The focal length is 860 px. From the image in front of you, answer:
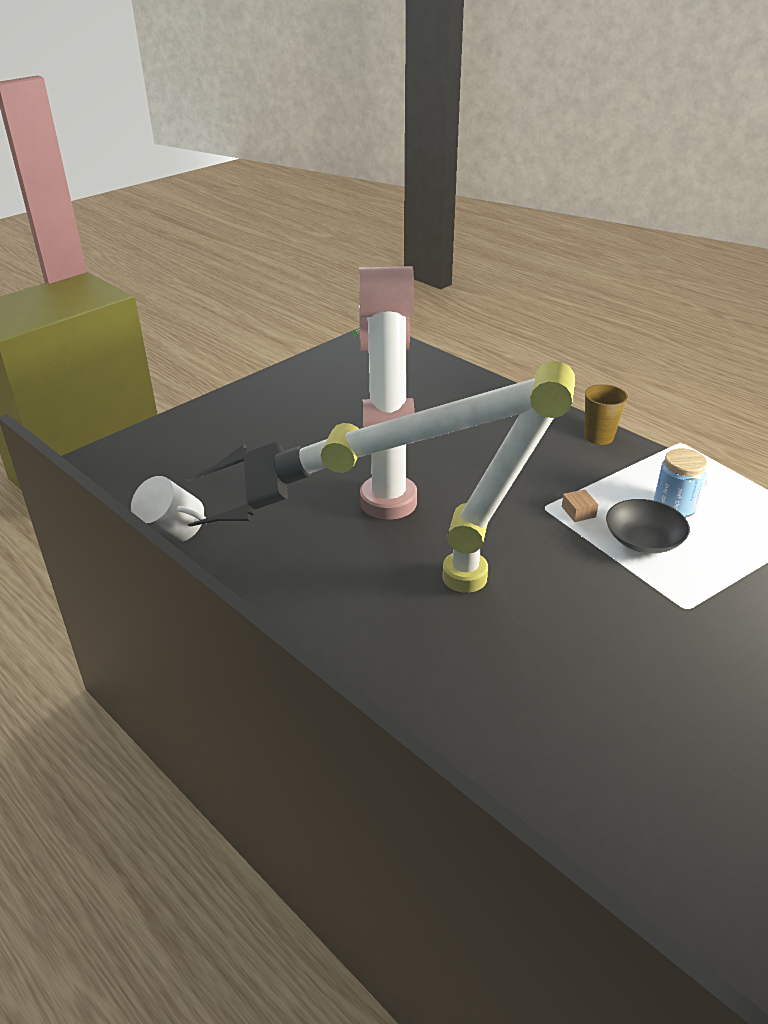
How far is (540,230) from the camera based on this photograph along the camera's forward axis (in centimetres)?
473.8

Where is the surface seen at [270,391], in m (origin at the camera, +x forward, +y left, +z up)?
(2.004, 0.263, 0.280)

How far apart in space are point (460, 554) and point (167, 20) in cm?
552.9

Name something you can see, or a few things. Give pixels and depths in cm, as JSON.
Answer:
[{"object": "jar", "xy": [681, 480], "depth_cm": 155.4}, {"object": "bowl", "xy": [647, 525], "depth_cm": 158.8}]

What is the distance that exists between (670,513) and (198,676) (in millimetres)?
893

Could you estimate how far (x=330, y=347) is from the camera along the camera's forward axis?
218.1 centimetres

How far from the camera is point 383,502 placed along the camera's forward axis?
5.248 feet

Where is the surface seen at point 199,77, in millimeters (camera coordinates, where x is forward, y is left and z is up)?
(5720, 1222, 2878)

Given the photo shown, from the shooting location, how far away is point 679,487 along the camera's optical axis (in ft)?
5.128

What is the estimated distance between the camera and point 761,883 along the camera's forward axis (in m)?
1.041

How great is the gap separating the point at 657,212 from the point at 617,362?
5.407ft

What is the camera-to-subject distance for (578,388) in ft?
10.954

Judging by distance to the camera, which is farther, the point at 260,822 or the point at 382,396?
the point at 260,822

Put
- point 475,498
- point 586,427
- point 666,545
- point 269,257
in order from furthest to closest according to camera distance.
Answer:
point 269,257 → point 586,427 → point 666,545 → point 475,498

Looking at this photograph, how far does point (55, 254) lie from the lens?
2.634m

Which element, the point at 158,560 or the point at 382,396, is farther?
the point at 382,396

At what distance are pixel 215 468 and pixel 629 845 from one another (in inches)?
35.36

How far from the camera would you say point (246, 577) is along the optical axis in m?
1.489
